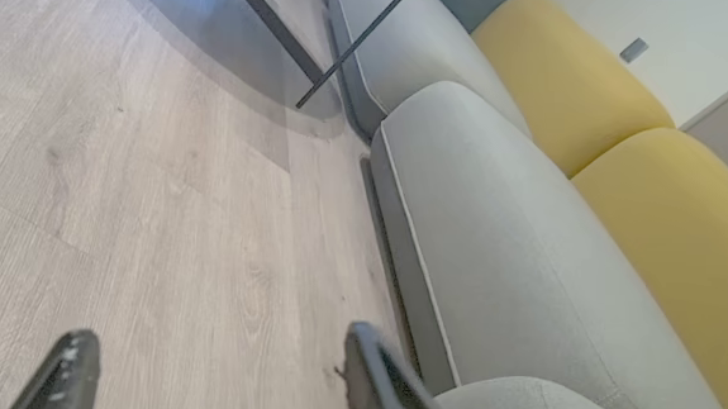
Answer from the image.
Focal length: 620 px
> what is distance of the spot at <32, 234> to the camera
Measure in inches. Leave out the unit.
28.7
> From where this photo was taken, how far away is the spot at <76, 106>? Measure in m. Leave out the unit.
0.993
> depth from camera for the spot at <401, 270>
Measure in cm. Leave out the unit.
144.3
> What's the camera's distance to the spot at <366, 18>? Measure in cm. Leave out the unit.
243.3
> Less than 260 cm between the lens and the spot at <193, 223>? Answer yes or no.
yes
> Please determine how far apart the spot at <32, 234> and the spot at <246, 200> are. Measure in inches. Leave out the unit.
20.8
